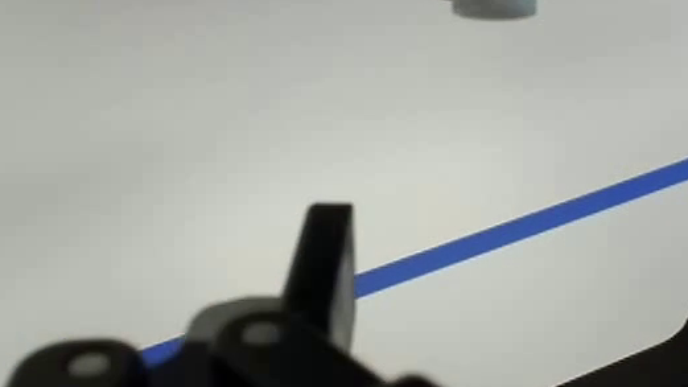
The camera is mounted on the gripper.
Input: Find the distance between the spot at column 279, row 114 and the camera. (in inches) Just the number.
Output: 14.7
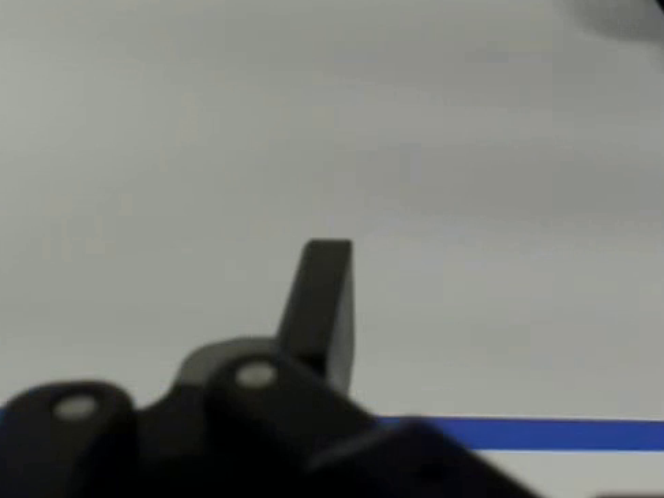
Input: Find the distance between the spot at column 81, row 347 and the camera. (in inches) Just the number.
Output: 20.6
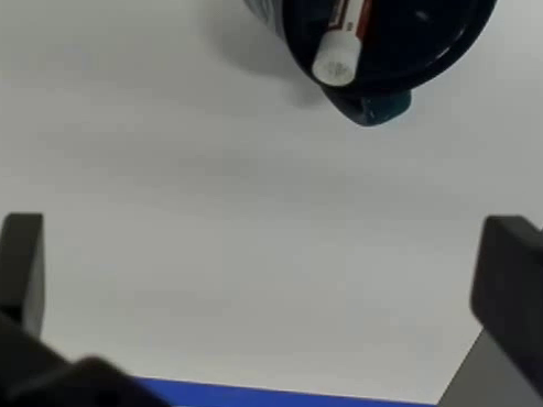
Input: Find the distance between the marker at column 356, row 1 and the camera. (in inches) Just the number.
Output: 14.9
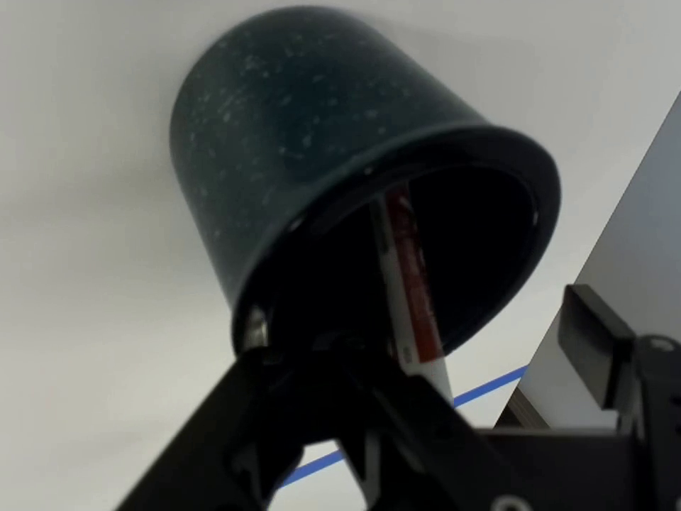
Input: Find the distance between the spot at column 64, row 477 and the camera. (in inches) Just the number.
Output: 11.5
